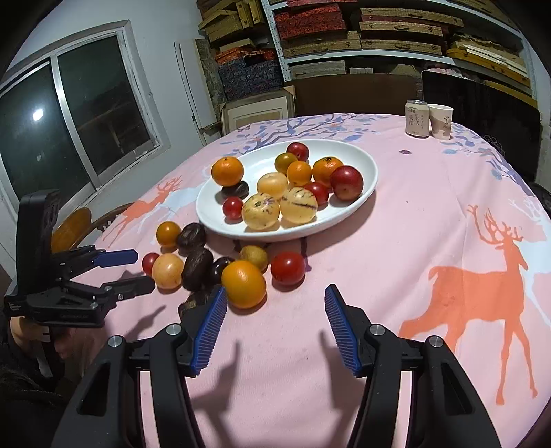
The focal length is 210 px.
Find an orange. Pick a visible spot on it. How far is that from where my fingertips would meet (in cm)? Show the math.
Where the fingertips would meet: at (278, 293), depth ~ 12.9 cm
Orange: at (243, 284), depth ~ 16.3 cm
Ahead = object depth - fingertip depth = 16.3 - 12.9 = 3.4 cm
Right of the fingertips ~ -2.7 cm
Down from the fingertips ~ 0.3 cm
Straight-line distance = sqrt(ahead**2 + right**2 + down**2) = sqrt(3.4**2 + (-2.7)**2 + 0.3**2) = 4.4 cm
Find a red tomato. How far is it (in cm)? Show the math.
Location: (288, 268)
Edges: (270, 269), (305, 269)
Apparent size = 305 - 270 = 35 px
Real size ~ 3.0 cm
Depth = focal length * real size / apparent size = 210 * 3.0 / 35 = 18.0 cm
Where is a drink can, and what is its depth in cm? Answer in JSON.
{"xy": [417, 118], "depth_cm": 36.3}
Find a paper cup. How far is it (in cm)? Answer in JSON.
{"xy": [442, 121], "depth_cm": 33.9}
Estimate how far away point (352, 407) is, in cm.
9.6
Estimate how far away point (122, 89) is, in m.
0.893
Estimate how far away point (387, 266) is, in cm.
17.3
